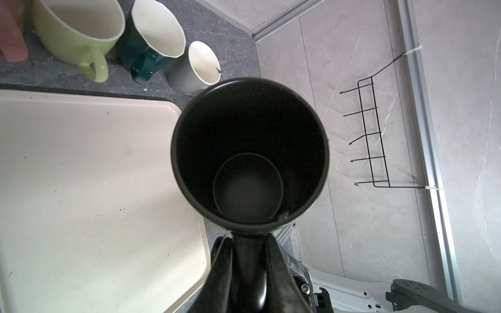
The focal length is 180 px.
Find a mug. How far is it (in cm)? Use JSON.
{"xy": [143, 52], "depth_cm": 26.8}
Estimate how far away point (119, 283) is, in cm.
27.7
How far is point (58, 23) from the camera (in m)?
0.19
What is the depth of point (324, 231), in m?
0.72
